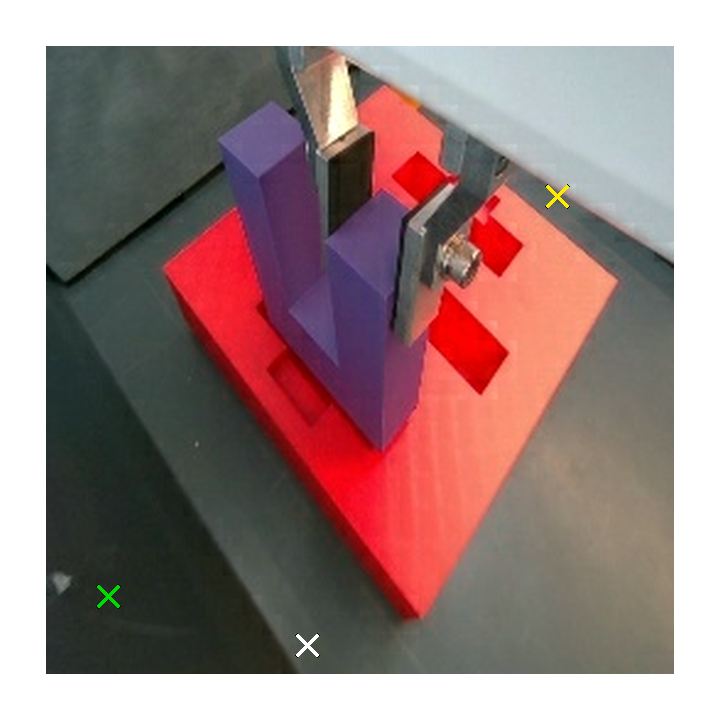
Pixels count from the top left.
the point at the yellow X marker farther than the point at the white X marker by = 15cm
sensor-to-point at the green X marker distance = 15cm
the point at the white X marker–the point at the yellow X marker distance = 38cm
